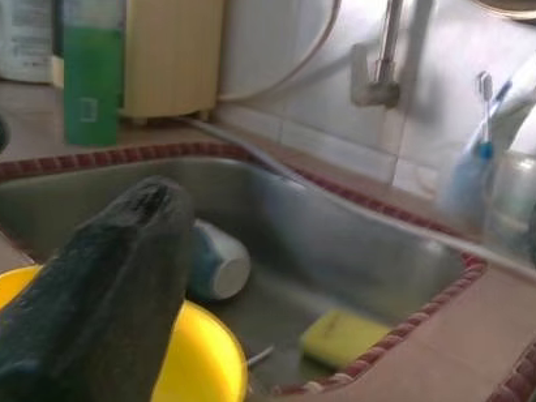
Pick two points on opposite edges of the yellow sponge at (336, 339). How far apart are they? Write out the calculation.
Actual size ≈ 7.3 cm
Endpoints: (312, 358), (363, 318)
Apparent size = √((363 − 312)² + (358 − 318)²) = 65 px
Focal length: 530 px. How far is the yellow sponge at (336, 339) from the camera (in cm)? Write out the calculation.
Depth = focal length × actual size ÷ apparent size = 530 × 7.3 ÷ 65 = 59.5 cm
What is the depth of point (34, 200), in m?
0.530
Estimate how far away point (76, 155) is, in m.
0.572
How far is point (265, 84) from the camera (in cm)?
75.6
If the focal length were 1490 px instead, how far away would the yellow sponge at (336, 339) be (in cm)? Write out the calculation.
Depth = focal length × actual size ÷ apparent size = 1490 × 7.3 ÷ 65 = 167.3 cm
